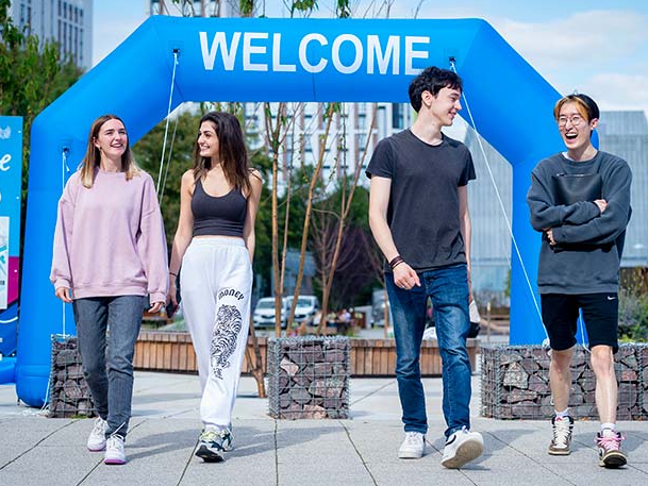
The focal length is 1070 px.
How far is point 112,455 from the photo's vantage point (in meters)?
5.30

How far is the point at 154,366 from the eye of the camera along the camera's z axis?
16061 mm

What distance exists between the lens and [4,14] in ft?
49.2

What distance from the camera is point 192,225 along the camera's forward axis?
580 centimetres

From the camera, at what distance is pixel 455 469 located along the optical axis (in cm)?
518

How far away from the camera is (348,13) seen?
11.5 meters

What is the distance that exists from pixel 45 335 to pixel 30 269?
0.54m

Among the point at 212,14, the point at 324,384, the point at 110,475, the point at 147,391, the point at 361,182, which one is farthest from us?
the point at 361,182

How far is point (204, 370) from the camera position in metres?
5.70

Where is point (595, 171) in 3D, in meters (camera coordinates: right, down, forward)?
(1.43, -0.38, 5.64)

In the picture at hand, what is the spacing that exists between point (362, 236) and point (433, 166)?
171ft

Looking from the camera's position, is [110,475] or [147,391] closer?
[110,475]

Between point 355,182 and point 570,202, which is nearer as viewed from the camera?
point 570,202

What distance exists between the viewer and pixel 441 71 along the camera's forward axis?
5617 millimetres

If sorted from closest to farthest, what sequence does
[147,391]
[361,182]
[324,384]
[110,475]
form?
[110,475], [324,384], [147,391], [361,182]

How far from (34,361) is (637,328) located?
8.19m

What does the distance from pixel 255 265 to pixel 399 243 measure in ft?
161

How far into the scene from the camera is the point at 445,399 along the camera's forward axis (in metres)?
5.44

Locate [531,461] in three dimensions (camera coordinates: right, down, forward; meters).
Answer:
(1.06, 1.12, 5.47)

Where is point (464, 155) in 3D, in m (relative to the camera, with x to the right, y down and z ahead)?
(0.73, -0.45, 5.57)

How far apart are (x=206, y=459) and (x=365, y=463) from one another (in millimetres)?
793

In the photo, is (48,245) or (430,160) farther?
(48,245)

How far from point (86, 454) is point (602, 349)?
108 inches
